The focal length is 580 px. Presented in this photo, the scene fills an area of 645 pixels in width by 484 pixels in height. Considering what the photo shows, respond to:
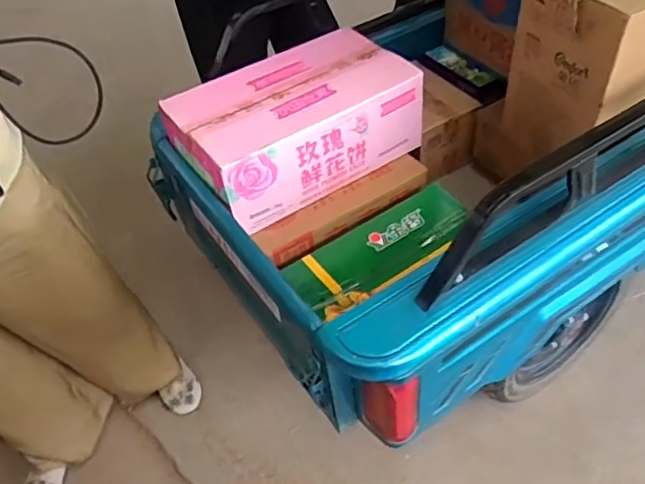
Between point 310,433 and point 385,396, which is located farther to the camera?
point 310,433

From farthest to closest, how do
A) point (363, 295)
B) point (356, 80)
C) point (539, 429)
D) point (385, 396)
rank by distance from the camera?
point (539, 429) → point (356, 80) → point (363, 295) → point (385, 396)

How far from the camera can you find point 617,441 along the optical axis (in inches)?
49.09

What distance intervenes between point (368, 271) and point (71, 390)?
0.751 metres

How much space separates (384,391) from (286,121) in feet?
1.728

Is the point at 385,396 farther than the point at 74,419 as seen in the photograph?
No

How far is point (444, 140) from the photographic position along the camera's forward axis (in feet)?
4.509

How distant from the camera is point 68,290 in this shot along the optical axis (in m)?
1.096

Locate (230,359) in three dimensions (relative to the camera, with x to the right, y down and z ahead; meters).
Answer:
(-0.239, 0.313, 1.545)

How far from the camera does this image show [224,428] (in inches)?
56.36

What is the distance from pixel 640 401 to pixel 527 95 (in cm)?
77.2

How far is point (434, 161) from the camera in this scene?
4.597 feet

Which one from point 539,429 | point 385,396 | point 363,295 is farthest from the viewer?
point 539,429

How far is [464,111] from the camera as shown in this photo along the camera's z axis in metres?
1.339

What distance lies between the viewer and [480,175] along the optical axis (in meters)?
1.416

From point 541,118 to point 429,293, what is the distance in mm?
490

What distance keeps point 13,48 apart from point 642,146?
1047 millimetres

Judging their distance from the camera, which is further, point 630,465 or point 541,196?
point 630,465

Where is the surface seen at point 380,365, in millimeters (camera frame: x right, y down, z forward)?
(83, 175, 810)

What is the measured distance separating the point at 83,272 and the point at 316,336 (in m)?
0.492

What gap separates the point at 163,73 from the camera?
159.7 cm

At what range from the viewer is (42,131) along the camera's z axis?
3.089ft

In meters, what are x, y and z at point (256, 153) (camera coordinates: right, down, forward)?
(-0.113, -0.155, 1.032)
